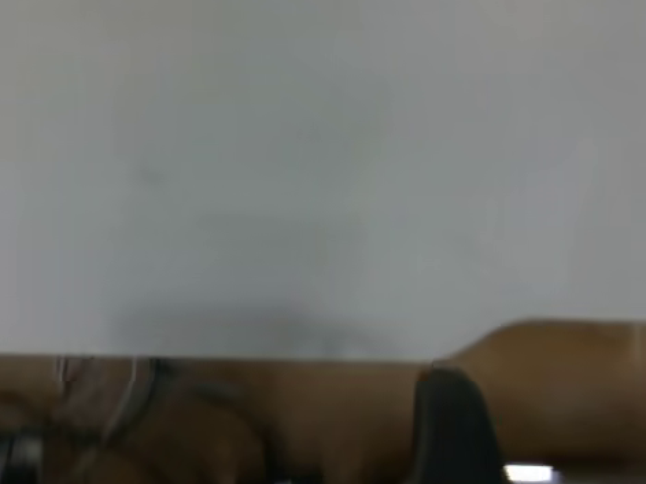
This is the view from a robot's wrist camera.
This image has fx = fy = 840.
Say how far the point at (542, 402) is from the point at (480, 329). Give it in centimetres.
Around 79.4 cm, point to point.
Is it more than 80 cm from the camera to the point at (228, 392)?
yes
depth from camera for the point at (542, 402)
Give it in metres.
Approximately 1.205 m.
